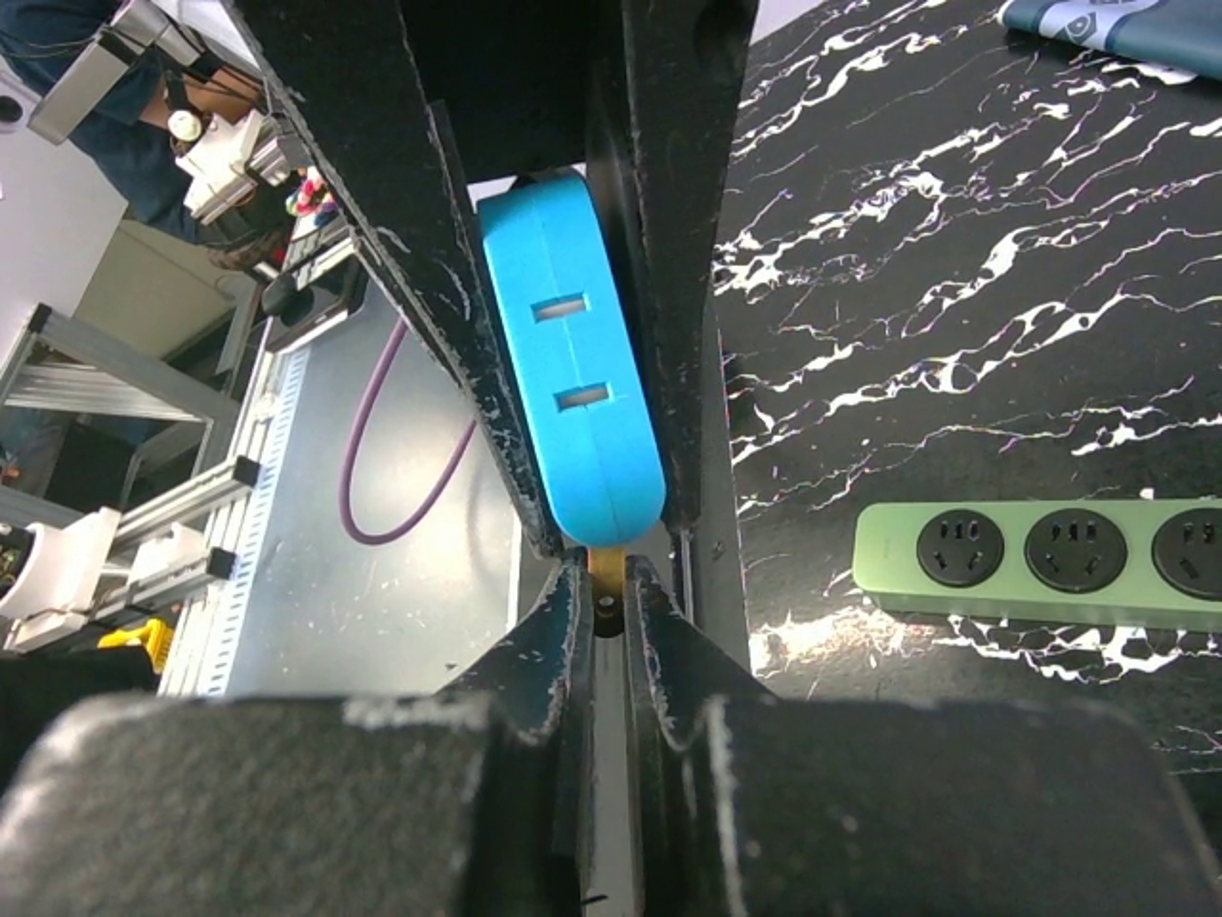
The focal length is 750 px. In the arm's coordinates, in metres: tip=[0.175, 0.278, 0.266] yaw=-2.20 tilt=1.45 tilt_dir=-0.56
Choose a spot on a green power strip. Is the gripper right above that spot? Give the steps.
Green power strip: at (1041, 554)
Where the gripper would land: (609, 564)
Gap right in the picture ≈ 0.075 m
Gap up in the picture ≈ 0.069 m
Picture right, in the arm's axes = (cos(yaw), sin(yaw)) = (cos(-2.20), sin(-2.20)) = (-0.589, -0.808)
Picture up, in the arm's axes = (-sin(yaw), cos(yaw)) = (0.808, -0.589)
Move = gap right × picture right + gap up × picture up = 0.075 × (-0.589, -0.808) + 0.069 × (0.808, -0.589) = (0.012, -0.101) m
New position = tip + move = (0.175, 0.278) + (0.012, -0.101) = (0.187, 0.177) m
Length of the move = √(0.012² + (-0.101)²) = 0.102 m
Lined up (within 0.02 m)? 0.102 ≥ 0.02, so no
